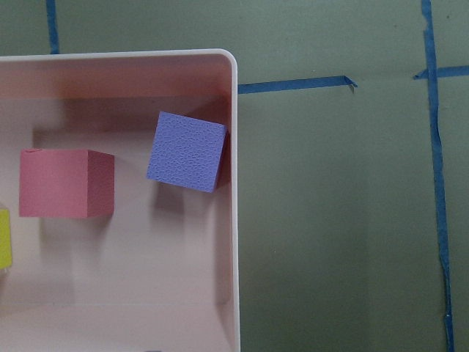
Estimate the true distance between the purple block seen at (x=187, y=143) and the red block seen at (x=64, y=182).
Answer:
11.5 cm.
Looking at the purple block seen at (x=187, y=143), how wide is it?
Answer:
6.0 cm.
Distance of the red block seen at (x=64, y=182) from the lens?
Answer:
30.0 cm.
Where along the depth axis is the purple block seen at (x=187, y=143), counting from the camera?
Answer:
29.9 cm.
